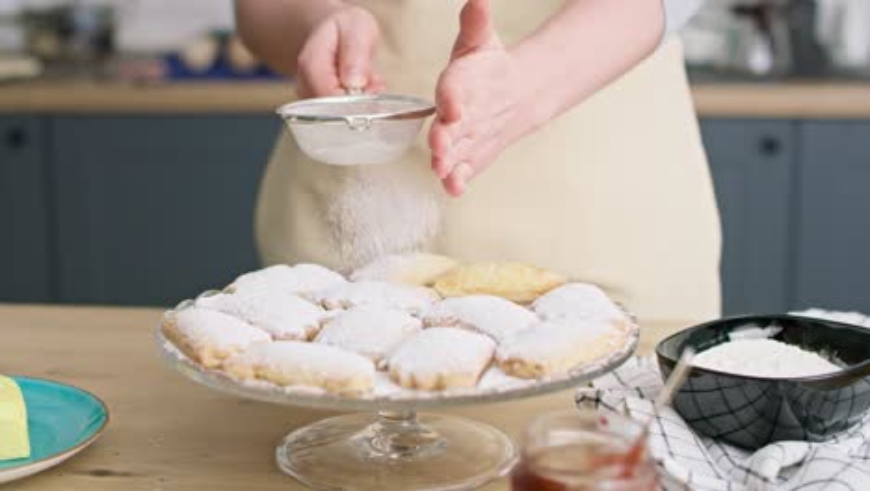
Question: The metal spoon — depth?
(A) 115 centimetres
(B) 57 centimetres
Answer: (A) 115 centimetres

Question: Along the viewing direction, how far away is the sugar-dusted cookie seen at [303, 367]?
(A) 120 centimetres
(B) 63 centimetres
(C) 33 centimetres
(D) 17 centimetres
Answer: (A) 120 centimetres

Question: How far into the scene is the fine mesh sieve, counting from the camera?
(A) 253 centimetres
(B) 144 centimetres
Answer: (B) 144 centimetres

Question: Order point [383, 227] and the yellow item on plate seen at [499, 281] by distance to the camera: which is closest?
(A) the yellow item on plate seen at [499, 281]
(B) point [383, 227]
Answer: (A) the yellow item on plate seen at [499, 281]

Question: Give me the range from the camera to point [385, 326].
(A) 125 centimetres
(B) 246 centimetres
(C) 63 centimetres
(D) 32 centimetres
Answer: (A) 125 centimetres

